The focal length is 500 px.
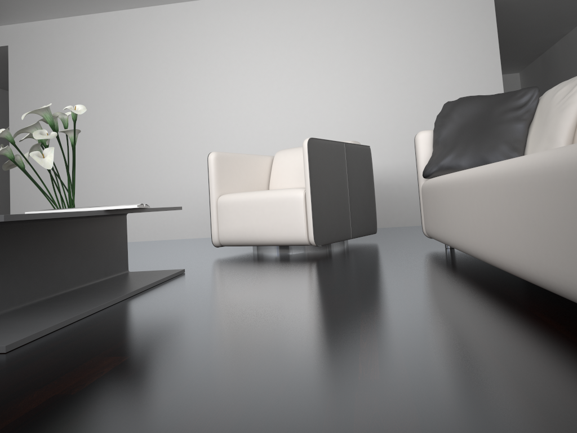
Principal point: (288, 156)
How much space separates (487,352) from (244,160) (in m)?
2.60

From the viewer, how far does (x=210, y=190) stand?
3147 millimetres

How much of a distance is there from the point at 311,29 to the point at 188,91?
4.70 feet

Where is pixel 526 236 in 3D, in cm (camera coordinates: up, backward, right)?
(-19, -118, 57)

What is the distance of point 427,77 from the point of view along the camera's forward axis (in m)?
4.84

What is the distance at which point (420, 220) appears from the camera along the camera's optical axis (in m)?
4.74

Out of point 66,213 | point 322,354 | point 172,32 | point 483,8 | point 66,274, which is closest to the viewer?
point 322,354

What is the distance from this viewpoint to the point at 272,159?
3.69 meters

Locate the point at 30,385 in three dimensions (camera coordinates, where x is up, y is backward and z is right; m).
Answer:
(-0.42, -0.90, -0.47)

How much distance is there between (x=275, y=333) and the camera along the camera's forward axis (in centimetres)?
115

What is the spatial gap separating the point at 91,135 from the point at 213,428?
511cm

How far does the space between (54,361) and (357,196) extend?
7.78 ft

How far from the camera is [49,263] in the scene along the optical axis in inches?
70.5

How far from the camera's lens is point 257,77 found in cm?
511

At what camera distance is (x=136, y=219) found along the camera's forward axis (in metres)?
5.18

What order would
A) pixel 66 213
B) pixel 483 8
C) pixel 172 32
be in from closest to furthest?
pixel 66 213 → pixel 483 8 → pixel 172 32

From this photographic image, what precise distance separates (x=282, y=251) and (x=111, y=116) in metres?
3.14

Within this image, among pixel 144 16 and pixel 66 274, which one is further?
pixel 144 16

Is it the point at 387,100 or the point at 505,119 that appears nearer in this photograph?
the point at 505,119

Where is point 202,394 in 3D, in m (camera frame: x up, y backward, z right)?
(-0.39, -0.80, -0.14)

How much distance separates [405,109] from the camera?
4.85 metres

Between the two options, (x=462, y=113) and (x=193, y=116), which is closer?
(x=462, y=113)

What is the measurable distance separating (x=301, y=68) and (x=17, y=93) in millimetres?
3193
